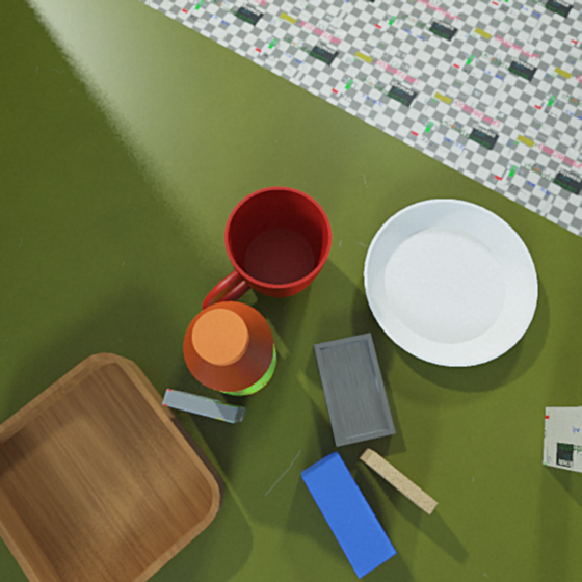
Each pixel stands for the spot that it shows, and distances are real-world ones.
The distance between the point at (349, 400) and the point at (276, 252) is 138 mm.
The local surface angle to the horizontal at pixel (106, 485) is 0 degrees.
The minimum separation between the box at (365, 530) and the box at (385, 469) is 14 mm.
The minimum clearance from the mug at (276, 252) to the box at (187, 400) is 60 mm.
